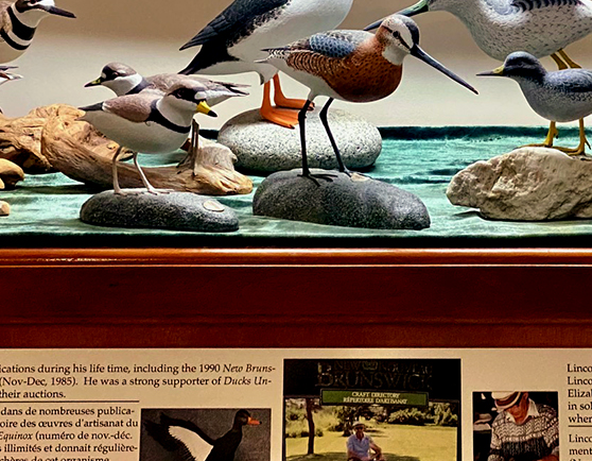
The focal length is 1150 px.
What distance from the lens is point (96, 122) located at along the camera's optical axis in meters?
1.79

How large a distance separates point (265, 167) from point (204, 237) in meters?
0.25

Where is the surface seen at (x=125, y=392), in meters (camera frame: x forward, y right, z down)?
(1.65, -0.23, 0.22)

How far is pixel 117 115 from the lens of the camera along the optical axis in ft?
5.77

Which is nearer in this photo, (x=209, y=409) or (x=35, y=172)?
(x=209, y=409)

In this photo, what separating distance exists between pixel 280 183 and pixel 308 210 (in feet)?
0.28

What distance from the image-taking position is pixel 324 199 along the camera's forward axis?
1746mm

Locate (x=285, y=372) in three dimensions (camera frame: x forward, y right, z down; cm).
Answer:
(164, -1, 20)

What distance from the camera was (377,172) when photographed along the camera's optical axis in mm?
1815

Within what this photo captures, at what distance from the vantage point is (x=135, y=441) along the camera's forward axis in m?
1.63

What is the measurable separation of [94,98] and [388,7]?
1.56 ft

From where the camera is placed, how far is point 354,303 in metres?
1.63

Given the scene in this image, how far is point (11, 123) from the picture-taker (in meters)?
1.96

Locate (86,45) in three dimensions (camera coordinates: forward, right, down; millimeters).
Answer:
(1828, -321, -287)

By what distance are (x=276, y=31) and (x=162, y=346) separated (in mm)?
512

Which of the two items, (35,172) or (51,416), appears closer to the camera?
(51,416)

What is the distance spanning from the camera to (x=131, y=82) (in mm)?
1795

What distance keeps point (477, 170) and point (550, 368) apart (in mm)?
332

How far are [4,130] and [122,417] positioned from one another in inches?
23.2

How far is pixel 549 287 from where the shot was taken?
5.21 feet
